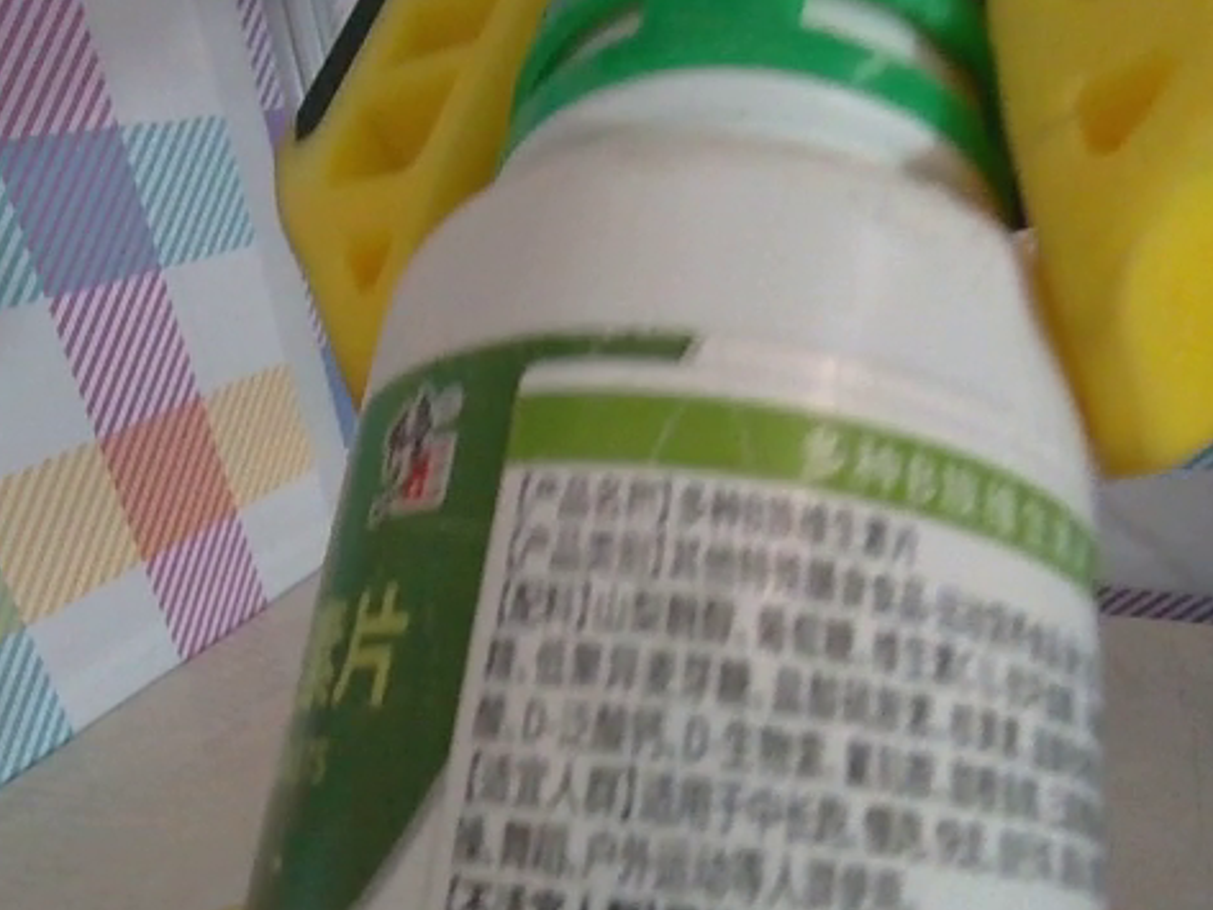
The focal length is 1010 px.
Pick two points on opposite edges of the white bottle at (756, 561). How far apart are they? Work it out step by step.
Actual size ≈ 4.7 cm
Edges: (329, 561), (1093, 561)
Apparent size = 1093 − 329 = 764 px
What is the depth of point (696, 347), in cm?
5.3
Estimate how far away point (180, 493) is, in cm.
69.4
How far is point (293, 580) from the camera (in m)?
0.797
